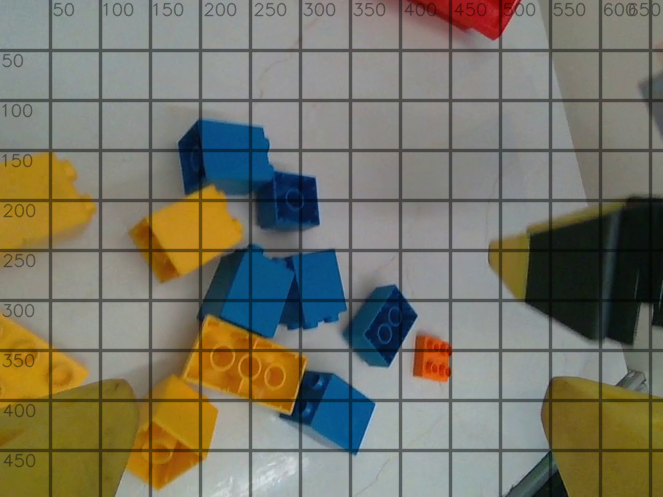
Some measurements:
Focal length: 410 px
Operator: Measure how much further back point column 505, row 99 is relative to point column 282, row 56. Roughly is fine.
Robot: Around 21 centimetres
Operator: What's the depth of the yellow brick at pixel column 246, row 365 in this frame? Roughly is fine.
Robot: Around 22 centimetres
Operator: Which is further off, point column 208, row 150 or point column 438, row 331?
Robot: Point column 438, row 331
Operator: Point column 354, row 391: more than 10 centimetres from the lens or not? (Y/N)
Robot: Y
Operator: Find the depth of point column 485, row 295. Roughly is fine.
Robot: Around 40 centimetres
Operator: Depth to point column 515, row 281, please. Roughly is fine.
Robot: Around 20 centimetres
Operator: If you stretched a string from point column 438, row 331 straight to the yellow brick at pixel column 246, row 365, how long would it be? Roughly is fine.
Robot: Around 19 centimetres
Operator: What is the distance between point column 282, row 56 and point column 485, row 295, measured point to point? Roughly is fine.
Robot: Around 28 centimetres
